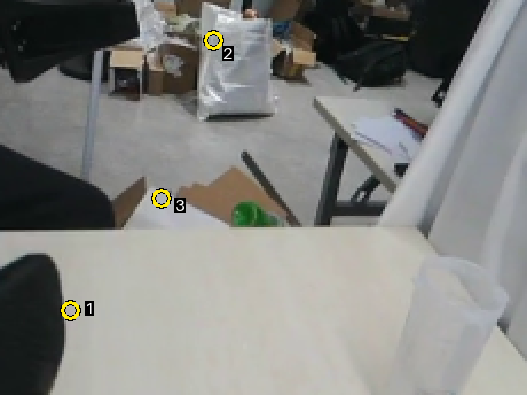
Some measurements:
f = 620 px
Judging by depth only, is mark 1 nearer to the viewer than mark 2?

Yes

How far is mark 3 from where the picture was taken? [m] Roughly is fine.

1.5 m

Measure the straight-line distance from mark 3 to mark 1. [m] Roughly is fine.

0.8 m

